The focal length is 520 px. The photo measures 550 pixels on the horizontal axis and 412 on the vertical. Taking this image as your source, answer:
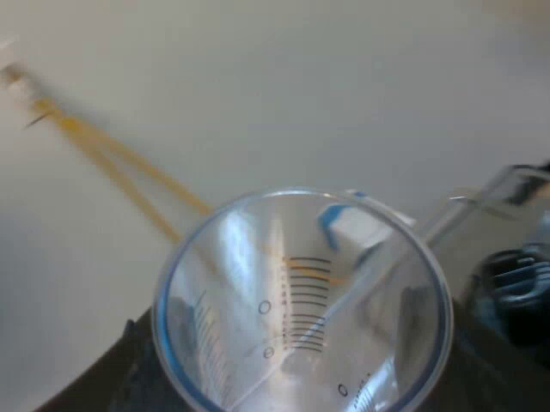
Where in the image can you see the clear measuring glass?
(301, 301)

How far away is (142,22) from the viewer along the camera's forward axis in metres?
0.828

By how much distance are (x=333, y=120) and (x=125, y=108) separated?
1.074ft

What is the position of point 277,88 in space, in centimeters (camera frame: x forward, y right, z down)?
(78.0, -0.7, -19.5)

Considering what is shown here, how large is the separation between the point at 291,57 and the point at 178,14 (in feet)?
0.655

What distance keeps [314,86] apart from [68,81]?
38.7 centimetres

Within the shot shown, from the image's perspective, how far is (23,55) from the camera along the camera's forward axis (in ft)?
2.607

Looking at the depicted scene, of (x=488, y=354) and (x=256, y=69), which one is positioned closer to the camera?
(x=488, y=354)

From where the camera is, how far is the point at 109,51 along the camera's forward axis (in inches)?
32.50

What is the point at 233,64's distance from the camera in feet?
2.628

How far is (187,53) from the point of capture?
32.27 inches

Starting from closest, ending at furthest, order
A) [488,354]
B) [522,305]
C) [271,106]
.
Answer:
1. [488,354]
2. [522,305]
3. [271,106]

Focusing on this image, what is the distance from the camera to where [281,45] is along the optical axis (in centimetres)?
79.3

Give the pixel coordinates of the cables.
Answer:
[114, 167]

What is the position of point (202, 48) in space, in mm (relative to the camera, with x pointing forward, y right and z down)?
(816, -124, -267)

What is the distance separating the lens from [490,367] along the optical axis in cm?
8.1

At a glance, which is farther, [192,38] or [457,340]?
[192,38]

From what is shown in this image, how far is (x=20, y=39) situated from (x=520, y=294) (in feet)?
2.613

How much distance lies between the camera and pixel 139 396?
7.9cm
